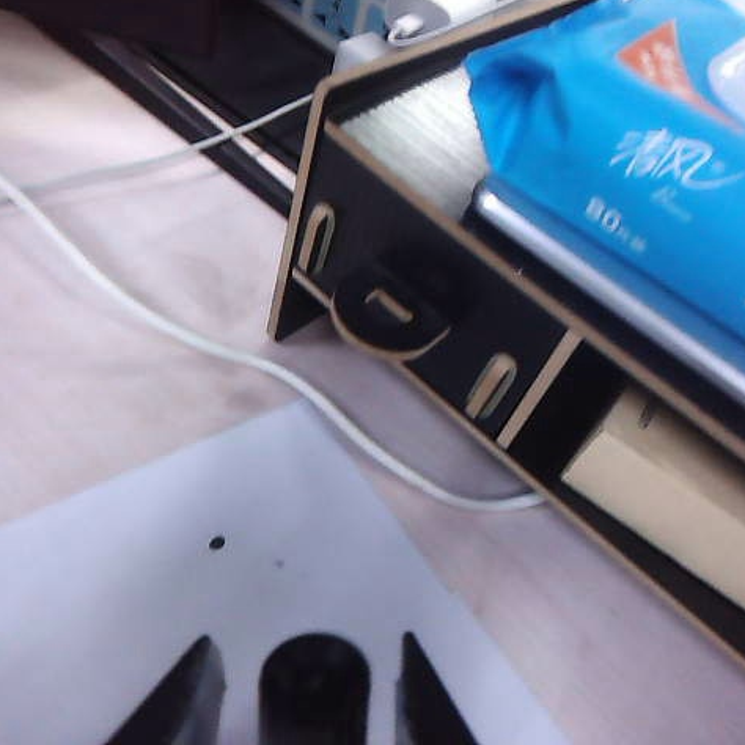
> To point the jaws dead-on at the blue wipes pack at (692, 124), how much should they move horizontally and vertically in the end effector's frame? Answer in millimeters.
right: 81 millimeters / up: 41 millimeters
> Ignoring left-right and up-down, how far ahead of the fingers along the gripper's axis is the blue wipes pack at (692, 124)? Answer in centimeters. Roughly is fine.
12 centimeters
